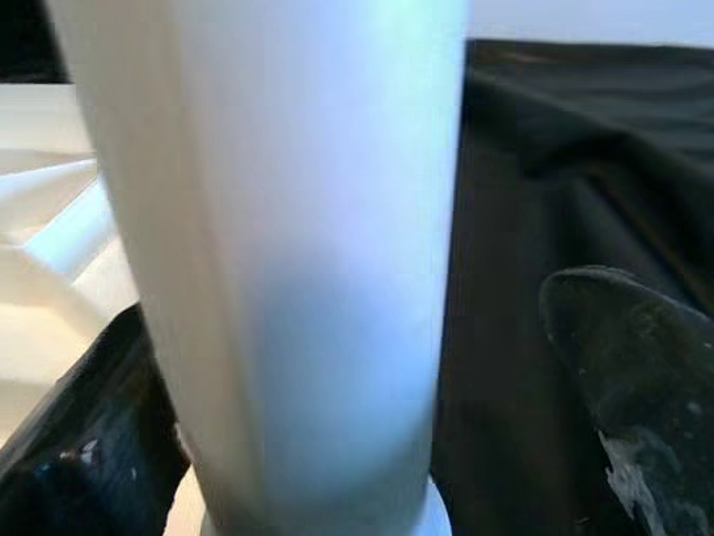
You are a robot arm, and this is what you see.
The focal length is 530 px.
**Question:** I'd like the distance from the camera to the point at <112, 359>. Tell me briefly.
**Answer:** Roughly 67 mm from the viewpoint.

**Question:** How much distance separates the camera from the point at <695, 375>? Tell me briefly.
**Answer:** That's 64 mm.

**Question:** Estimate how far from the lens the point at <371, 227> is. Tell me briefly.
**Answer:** About 52 mm from the camera.

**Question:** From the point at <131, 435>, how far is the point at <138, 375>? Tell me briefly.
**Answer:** Around 7 mm, point to point.

